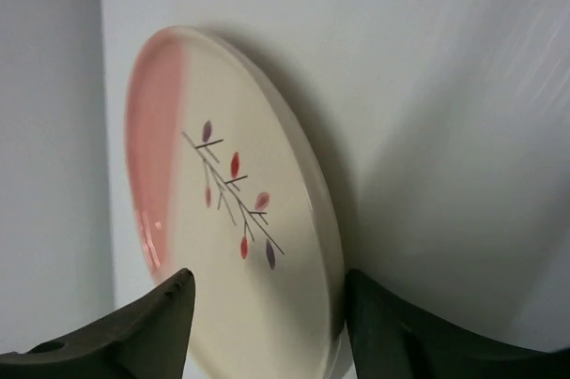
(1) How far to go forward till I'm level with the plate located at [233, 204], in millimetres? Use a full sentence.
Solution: The axial distance from the jaws to the plate is 38 mm.
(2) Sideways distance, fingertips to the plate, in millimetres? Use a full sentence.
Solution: The lateral shift required before the jaws line up with the plate is 16 mm left.
